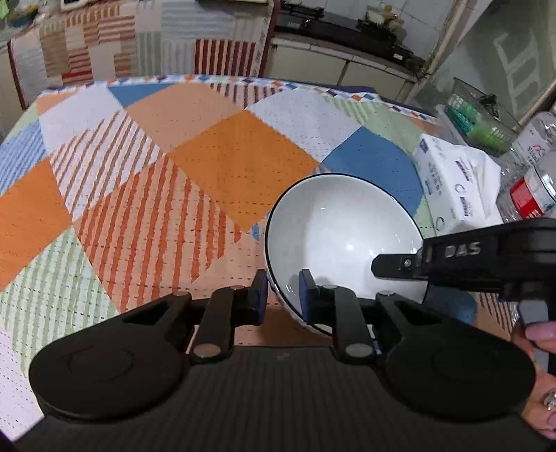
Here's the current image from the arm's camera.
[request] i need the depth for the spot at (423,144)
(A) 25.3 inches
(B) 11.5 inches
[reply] B
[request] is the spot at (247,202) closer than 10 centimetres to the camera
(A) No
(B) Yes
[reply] A
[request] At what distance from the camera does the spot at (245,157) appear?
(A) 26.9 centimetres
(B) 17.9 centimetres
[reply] A
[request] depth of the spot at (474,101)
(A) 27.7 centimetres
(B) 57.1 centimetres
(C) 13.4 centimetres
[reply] A
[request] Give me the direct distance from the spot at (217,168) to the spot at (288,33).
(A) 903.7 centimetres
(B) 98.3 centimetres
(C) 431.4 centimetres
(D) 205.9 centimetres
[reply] B
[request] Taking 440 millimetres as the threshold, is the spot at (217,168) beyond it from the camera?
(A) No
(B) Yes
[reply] A
